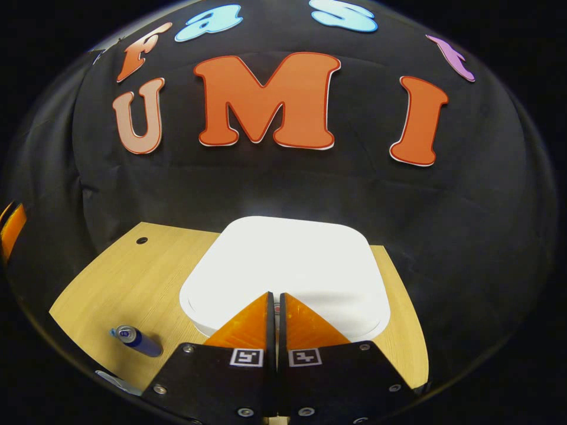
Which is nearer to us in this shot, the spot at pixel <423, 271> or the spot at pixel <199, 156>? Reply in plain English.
The spot at pixel <199, 156>, by the look of it.
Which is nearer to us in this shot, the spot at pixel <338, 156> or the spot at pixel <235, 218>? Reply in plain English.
The spot at pixel <338, 156>, by the look of it.
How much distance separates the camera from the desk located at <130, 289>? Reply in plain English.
13.7 inches, roughly.
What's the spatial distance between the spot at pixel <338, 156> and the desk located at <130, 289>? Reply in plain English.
The distance is about 26.5 inches.
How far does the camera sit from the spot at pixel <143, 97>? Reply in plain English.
About 13.5 inches.
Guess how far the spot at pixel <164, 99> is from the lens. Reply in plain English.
Somewhere near 14.0 inches.
